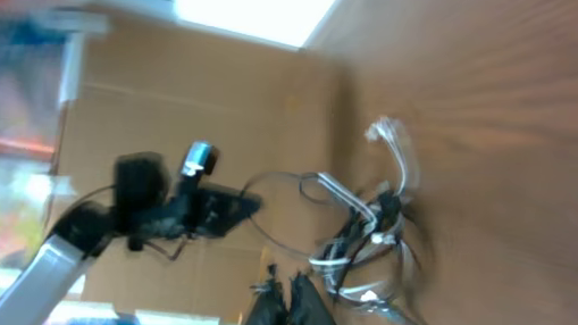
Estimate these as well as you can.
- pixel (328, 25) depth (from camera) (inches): 30.6
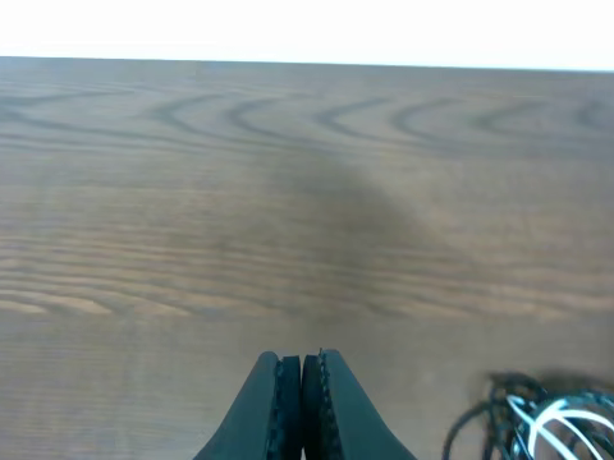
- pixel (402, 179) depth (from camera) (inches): 18.7
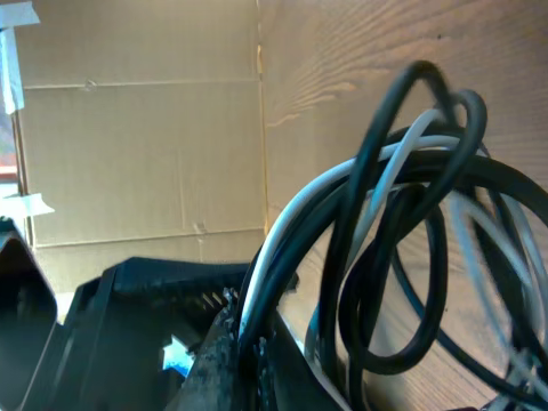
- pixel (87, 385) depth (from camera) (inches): 4.7
